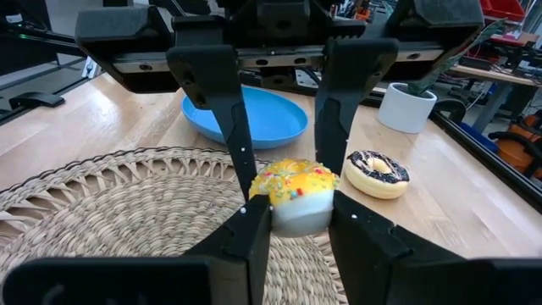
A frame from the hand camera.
the spot at (x=428, y=174) range from camera (cm): 41.7
the spot at (x=376, y=266) range from camera (cm): 6.5
the spot at (x=125, y=116) range from camera (cm): 39.8
the spot at (x=136, y=169) range from camera (cm): 29.8
the spot at (x=187, y=80) range from camera (cm): 12.9
the spot at (x=47, y=149) range from camera (cm): 30.3
range to the spot at (x=454, y=241) (cm): 29.9
